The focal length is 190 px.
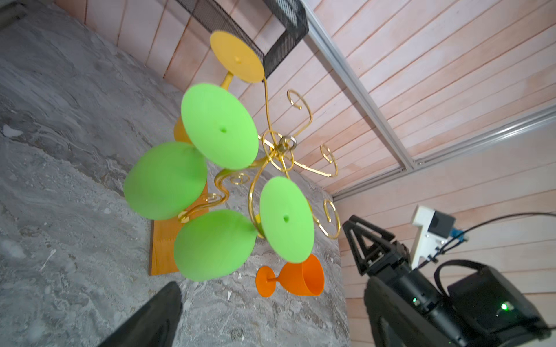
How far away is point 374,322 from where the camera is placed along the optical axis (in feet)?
0.282

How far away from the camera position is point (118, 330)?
0.067 m

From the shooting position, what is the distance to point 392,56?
0.520 meters

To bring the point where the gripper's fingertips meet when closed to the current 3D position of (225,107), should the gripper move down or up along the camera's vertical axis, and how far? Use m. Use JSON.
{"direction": "up", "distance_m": 0.110}

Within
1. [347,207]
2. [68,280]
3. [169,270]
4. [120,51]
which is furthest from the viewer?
[347,207]

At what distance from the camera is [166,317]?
8.1 centimetres

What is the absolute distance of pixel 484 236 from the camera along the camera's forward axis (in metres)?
0.610

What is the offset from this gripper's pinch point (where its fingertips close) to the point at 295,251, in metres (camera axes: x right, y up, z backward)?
(0.019, -0.009, -0.073)

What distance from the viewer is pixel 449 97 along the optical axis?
59.6cm

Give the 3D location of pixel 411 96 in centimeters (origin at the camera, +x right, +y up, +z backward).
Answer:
(43.1, 23.5, -60.4)

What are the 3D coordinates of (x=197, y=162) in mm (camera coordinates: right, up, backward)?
(-85, 15, -219)

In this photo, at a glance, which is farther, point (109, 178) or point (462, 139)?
point (462, 139)

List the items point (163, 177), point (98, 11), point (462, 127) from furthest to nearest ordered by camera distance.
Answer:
point (462, 127) → point (98, 11) → point (163, 177)

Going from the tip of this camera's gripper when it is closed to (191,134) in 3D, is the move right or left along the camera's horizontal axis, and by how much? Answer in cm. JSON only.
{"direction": "left", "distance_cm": 5.9}

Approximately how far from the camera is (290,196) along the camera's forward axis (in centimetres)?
19.6

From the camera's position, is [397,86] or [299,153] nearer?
[397,86]

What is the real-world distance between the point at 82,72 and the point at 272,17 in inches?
17.02

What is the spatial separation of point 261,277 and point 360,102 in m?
0.554

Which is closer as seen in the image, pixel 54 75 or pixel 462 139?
pixel 54 75

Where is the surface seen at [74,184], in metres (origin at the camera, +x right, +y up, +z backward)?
(-0.352, -0.010, -0.345)

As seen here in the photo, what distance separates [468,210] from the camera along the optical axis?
0.656 meters

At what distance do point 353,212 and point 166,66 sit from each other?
91.7 cm

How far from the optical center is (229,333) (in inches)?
16.98

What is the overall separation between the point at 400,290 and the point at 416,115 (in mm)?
590

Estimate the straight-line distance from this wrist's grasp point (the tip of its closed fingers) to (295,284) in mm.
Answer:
383

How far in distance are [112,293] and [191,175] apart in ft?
0.922

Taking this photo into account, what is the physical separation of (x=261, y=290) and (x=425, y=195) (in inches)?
27.71
